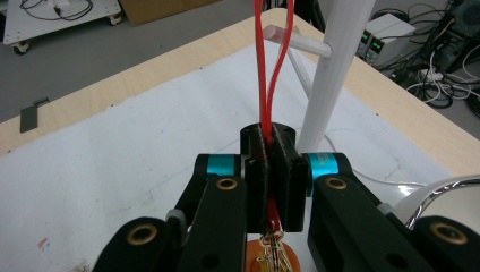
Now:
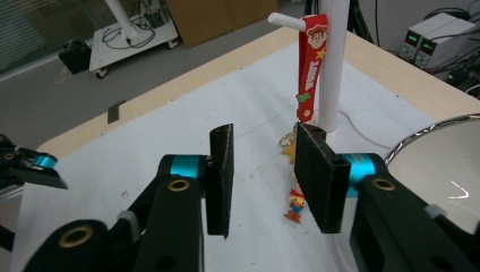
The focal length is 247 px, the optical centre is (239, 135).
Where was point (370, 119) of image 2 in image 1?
[353, 143]
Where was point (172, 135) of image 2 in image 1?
[113, 155]
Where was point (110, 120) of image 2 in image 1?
[24, 129]
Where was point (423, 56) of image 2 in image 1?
[372, 54]
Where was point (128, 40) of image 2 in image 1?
[57, 9]
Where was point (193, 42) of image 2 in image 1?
[139, 19]
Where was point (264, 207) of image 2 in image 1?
hidden
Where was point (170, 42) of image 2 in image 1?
[112, 17]
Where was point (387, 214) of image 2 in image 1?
on the gripper
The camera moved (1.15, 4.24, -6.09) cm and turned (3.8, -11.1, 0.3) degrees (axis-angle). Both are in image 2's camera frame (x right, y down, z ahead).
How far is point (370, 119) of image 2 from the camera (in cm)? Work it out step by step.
In image 1: (353, 143)
Lens distortion: small
Without the rotation = (353, 143) rotated by (-3.8, 11.1, -0.3) degrees = (418, 161)
Parallax in x = 418 − 370 = 48 px
Pixels from centre = 418 − 239 = 179 px
Depth = (focal length × move right − pixels from centre × move ahead) / parallax = (247 × 1.15 − 179 × (-6.09)) / 48 = (284.05 − (-1090.11)) / 48 = 1374.16 / 48 = 28.6 cm
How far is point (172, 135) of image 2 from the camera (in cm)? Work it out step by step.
In image 1: (113, 155)
Lens distortion: small
Without the rotation = (113, 155) rotated by (-3.8, 11.1, -0.3) degrees = (168, 170)
Parallax in y = 170 − 135 = 35 px
Pixels from centre = 170 − 135 = 35 px
Depth = (focal length × move down − pixels from centre × move ahead) / parallax = (247 × 4.24 − 35 × (-6.09)) / 35 = (1047.28 − (-213.15)) / 35 = 1260.43 / 35 = 36.0 cm
